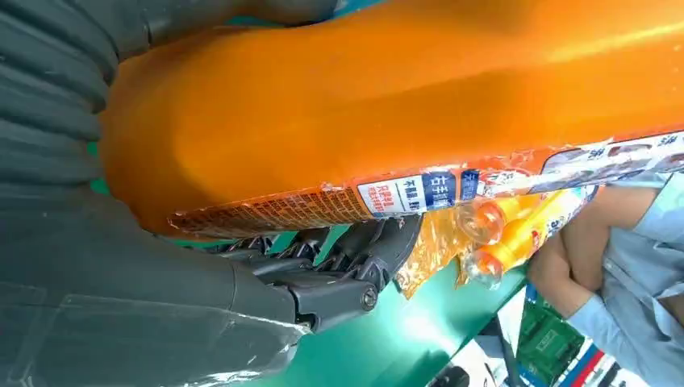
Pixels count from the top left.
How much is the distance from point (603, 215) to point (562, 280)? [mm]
About 154 millimeters
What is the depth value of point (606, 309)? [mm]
About 615 millimeters
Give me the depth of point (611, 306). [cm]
About 60 centimeters
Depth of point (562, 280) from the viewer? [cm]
About 65 centimeters
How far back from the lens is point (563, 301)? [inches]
About 25 inches
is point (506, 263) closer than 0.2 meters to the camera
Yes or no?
No
